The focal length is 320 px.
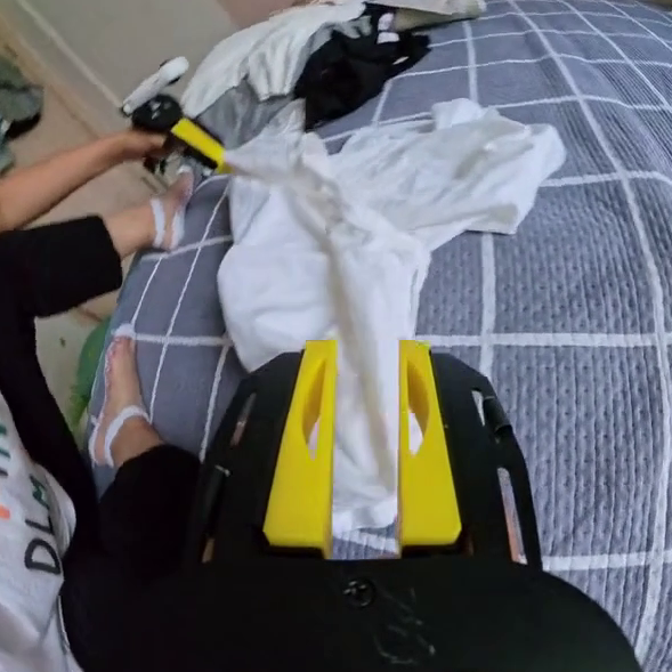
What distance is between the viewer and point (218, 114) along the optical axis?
2.033 ft

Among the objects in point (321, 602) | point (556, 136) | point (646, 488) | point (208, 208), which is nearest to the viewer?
point (321, 602)

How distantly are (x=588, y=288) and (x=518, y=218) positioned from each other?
0.097 m

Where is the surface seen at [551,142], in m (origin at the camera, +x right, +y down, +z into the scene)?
(0.222, -0.212, 0.253)

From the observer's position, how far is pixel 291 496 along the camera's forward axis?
0.066 metres

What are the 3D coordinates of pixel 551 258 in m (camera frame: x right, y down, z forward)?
(0.202, -0.076, 0.253)

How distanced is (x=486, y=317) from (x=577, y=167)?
0.222 meters

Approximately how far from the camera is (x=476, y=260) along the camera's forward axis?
29.0cm

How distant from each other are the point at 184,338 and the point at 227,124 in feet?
1.629

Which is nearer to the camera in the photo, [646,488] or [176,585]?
[176,585]

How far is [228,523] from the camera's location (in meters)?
0.061

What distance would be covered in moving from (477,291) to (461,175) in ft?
0.432

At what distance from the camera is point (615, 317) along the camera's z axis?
20.8cm

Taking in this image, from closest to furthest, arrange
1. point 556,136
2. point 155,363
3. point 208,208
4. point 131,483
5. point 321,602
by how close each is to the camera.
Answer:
1. point 321,602
2. point 556,136
3. point 131,483
4. point 155,363
5. point 208,208

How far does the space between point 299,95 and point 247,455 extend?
652 mm

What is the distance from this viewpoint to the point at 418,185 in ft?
1.065

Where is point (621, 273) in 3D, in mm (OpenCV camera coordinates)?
(258, -61, 213)

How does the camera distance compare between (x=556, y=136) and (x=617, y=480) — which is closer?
(x=617, y=480)

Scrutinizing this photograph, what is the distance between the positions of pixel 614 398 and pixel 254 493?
0.901 ft

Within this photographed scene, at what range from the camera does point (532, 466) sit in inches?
8.15

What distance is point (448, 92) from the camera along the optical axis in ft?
1.379

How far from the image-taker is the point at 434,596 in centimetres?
4.1
